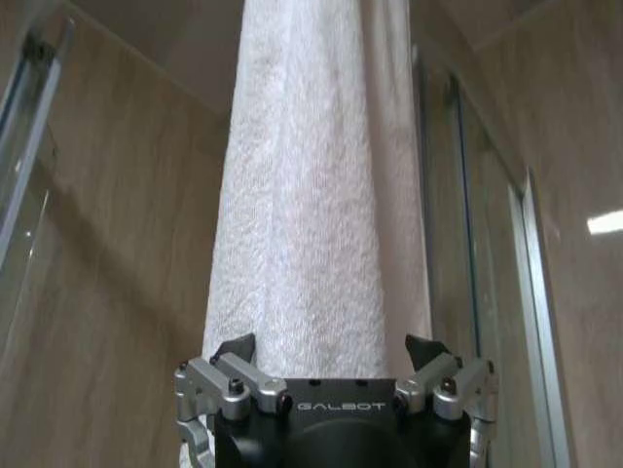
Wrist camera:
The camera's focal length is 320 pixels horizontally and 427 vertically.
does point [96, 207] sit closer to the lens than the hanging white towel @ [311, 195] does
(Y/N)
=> N
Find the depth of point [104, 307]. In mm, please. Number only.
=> 830
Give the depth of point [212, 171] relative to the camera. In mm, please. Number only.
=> 1123
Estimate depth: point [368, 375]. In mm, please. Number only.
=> 177
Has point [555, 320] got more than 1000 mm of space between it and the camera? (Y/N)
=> N
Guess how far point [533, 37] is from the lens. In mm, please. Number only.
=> 829
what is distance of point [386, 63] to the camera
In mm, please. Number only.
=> 343
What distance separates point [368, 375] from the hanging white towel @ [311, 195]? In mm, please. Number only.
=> 85
